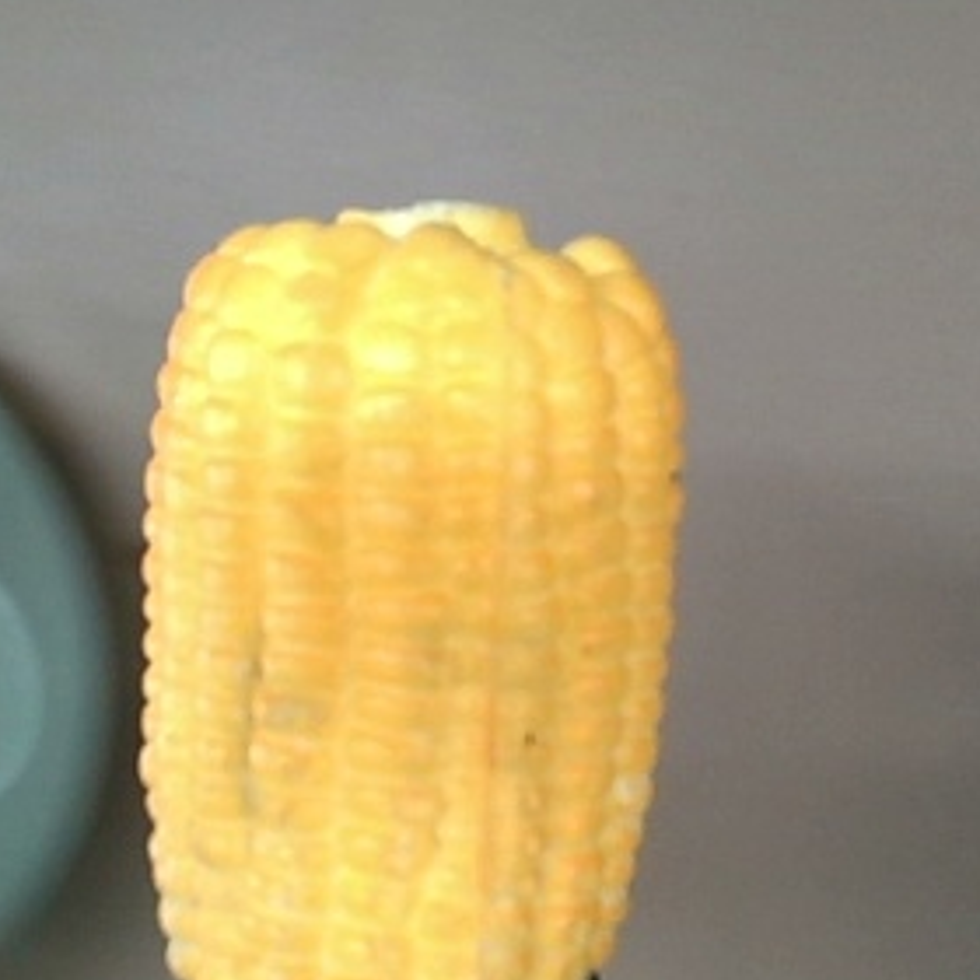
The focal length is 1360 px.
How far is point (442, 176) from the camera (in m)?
0.42
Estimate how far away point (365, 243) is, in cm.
11.9
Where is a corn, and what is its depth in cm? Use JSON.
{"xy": [414, 495], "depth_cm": 11.3}
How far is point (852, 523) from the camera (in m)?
0.41
